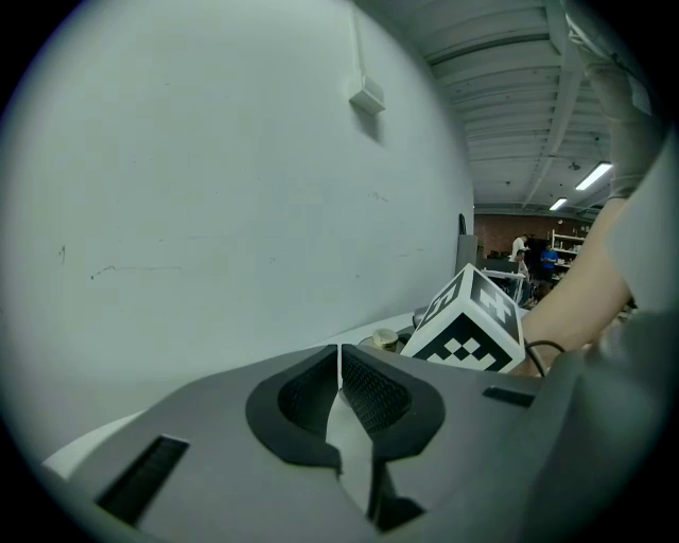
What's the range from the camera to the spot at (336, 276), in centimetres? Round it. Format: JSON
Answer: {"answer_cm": 32}
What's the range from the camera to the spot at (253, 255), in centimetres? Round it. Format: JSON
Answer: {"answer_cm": 21}
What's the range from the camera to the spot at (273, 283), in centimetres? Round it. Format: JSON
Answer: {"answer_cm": 24}
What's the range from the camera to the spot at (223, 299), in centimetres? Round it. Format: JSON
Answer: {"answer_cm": 19}
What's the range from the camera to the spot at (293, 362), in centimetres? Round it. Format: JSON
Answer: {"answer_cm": 8}
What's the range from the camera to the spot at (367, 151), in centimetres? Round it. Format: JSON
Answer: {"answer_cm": 32}
